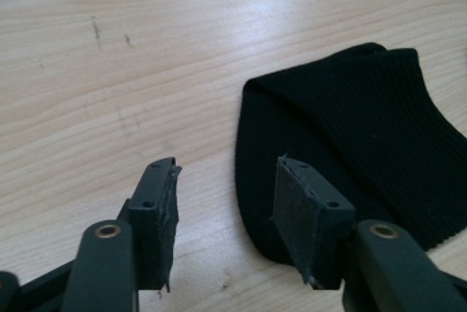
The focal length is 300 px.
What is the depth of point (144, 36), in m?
0.223
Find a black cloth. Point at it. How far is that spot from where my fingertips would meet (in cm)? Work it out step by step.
Where the fingertips would meet: at (220, 184), depth ≈ 11.4 cm
Black cloth: at (341, 113), depth ≈ 18.1 cm
Forward = object depth − fingertip depth = 18.1 − 11.4 = 6.7 cm
Right of the fingertips ≈ 7.9 cm
Down from the fingertips ≈ -3.9 cm
Total distance = √(forward² + right² + down²) = √(6.7² + 7.9² + (-3.9)²) = 11.1 cm
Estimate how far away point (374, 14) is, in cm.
23.8
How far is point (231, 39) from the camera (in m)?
0.221
